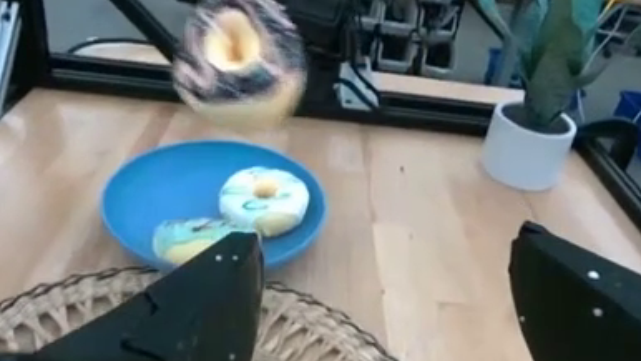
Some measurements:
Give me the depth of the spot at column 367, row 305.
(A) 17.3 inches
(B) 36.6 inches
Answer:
(A) 17.3 inches
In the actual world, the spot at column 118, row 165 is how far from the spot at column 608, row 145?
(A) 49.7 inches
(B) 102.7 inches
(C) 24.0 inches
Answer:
(C) 24.0 inches
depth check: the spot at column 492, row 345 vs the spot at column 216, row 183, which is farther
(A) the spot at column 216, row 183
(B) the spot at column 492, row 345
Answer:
(A) the spot at column 216, row 183
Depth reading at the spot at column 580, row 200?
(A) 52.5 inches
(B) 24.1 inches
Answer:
(B) 24.1 inches
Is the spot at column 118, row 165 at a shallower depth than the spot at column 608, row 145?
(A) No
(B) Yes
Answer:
(B) Yes
